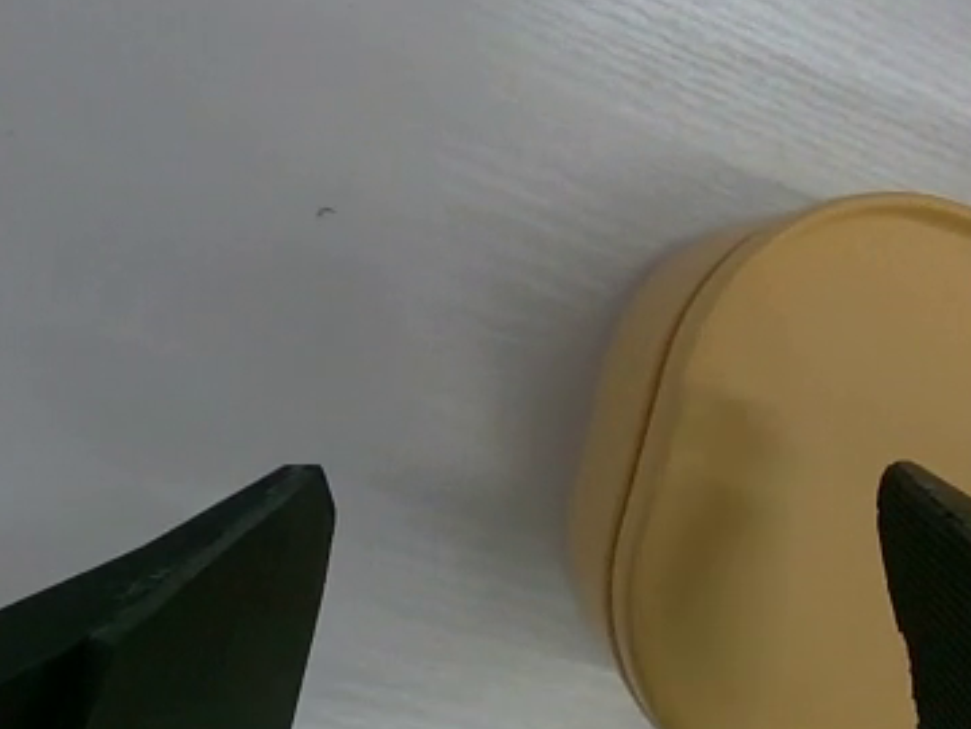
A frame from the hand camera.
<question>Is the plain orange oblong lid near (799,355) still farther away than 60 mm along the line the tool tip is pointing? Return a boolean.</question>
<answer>False</answer>
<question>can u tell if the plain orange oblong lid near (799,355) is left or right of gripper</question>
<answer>Right, judging by the image.</answer>
